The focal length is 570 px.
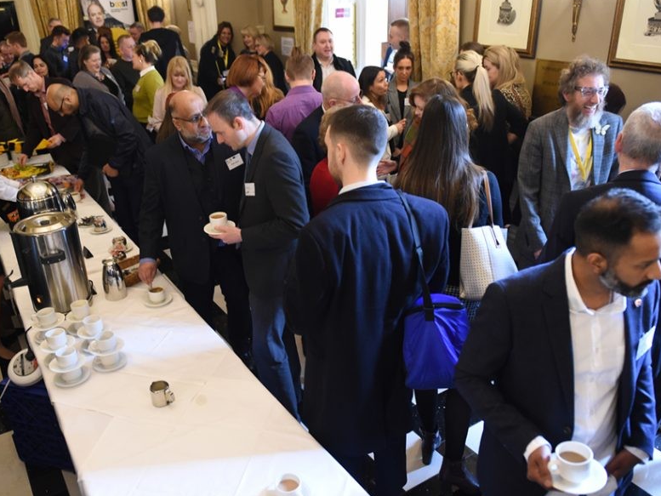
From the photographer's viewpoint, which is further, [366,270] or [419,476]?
[419,476]

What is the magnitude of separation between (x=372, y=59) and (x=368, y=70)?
2.34m

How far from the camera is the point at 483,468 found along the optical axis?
5.12ft

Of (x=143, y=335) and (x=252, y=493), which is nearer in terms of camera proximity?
(x=252, y=493)

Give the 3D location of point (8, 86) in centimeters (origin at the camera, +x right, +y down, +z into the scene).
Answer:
(-308, -154, 533)

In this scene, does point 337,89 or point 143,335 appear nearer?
point 143,335

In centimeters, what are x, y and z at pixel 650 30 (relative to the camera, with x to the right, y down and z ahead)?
(184, -126, 345)

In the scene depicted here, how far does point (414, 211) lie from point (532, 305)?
461 millimetres

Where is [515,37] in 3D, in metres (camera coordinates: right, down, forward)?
(1.31, -1.50, 4.20)

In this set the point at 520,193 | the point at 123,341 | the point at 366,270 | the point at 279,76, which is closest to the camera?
the point at 366,270

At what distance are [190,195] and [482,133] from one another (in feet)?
6.26

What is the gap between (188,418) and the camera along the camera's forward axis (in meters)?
1.68

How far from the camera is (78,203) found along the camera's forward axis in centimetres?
347

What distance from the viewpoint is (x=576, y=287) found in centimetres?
128

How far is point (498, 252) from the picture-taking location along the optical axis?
77.5 inches

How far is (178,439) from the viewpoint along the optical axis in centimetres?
159

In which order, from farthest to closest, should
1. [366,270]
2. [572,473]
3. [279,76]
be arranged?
[279,76] > [366,270] > [572,473]

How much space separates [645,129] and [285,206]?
121 cm

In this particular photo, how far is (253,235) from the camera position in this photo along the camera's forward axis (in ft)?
7.20

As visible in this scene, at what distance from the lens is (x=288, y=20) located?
6.68m

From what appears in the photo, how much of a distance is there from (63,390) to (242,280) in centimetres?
110

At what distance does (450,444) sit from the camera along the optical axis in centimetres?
219

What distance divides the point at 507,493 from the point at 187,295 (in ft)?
5.70
